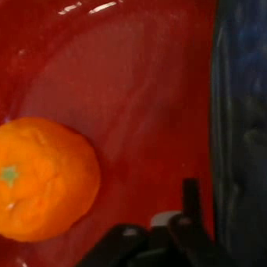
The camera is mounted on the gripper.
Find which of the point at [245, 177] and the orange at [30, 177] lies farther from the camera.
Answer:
The orange at [30, 177]
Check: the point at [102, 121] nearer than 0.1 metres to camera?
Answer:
Nope
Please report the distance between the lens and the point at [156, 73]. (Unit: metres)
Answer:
0.272 metres
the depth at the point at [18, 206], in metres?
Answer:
0.217 metres
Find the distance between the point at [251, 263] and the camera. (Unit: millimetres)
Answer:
170 millimetres
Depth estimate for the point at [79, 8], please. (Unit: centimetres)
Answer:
27.2 centimetres
